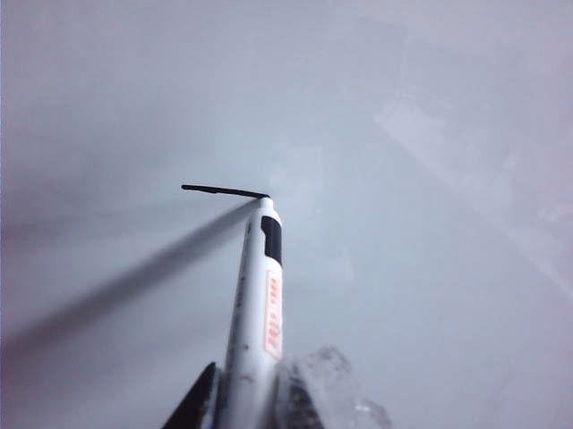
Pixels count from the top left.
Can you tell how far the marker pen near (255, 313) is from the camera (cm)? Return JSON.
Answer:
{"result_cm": 11.3}
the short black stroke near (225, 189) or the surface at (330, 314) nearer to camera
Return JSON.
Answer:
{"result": "short black stroke near (225, 189)"}
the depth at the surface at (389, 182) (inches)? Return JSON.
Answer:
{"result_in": 7.6}
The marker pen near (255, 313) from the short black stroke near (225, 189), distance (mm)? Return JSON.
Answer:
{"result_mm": 90}
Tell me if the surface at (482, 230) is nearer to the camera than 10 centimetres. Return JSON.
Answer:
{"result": false}
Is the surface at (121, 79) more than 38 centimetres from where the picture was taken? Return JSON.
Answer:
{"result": false}
